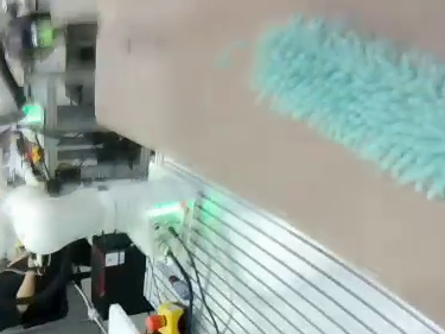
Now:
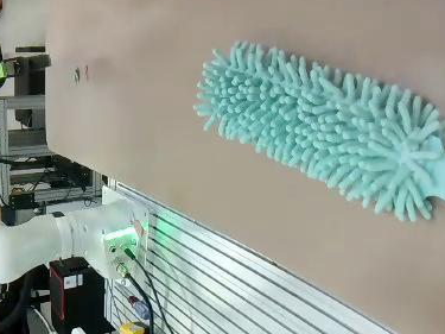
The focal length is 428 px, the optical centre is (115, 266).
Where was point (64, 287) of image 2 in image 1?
[105, 264]
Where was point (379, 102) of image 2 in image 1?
[436, 82]
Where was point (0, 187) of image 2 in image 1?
[47, 161]
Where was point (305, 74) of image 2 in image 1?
[361, 50]
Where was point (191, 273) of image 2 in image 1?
[234, 255]
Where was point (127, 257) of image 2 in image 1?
[170, 235]
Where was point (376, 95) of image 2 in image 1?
[433, 75]
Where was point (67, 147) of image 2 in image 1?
[113, 118]
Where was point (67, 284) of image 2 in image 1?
[108, 261]
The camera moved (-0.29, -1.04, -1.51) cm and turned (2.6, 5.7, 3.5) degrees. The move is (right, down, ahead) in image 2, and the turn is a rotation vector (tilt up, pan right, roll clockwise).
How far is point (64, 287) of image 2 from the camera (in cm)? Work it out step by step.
In image 1: (105, 264)
Lens distortion: small
Without the rotation = (105, 264) rotated by (-2.6, -5.7, -3.5) degrees = (63, 285)
Disparity in y = 285 − 287 = -2 px, too small to triangulate
Estimated depth ≈ 240.1 cm
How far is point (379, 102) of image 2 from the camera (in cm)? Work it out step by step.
In image 1: (436, 82)
Lens distortion: too large to triangulate
Estimated depth ≈ 30.4 cm
